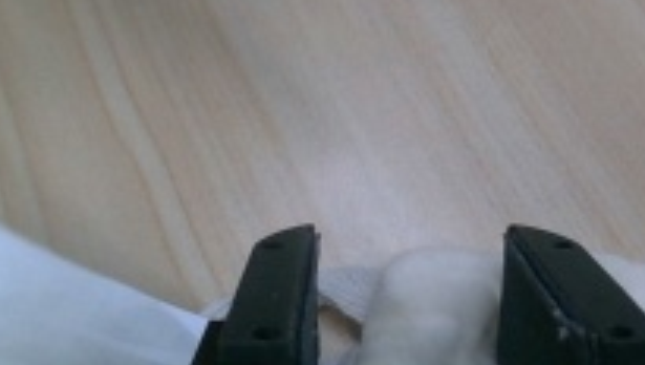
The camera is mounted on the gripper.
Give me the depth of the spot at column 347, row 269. 0.117 metres
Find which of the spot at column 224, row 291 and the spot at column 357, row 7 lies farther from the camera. The spot at column 357, row 7
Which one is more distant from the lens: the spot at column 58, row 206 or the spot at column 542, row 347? The spot at column 58, row 206
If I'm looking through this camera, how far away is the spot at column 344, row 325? 0.111 metres
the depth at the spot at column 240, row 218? 0.124 metres
